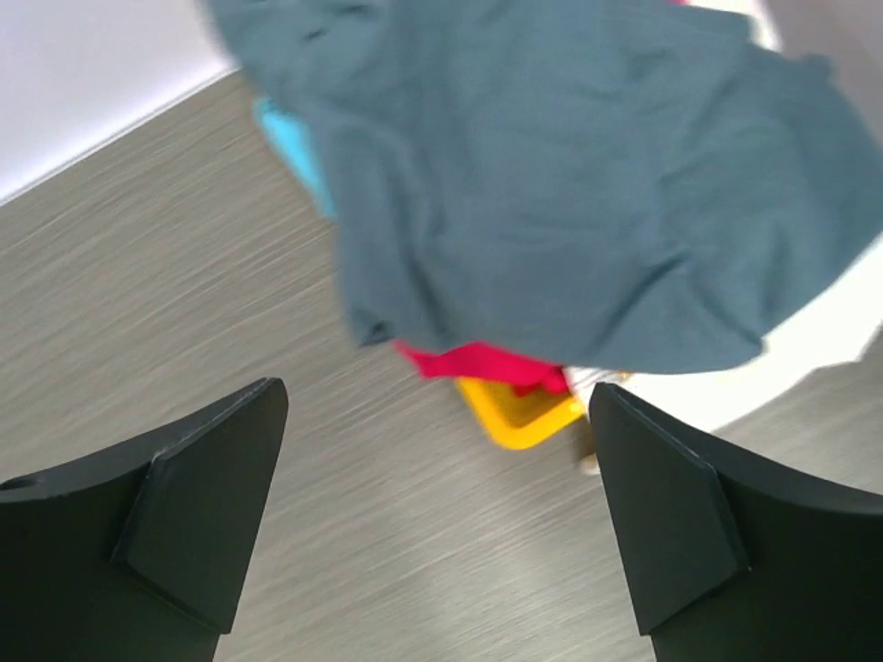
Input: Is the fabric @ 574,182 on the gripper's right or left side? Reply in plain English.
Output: I'd say right.
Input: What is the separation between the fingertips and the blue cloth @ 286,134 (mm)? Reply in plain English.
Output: The gap is 225 millimetres.
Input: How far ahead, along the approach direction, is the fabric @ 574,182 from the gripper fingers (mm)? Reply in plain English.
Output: Estimated 143 millimetres.
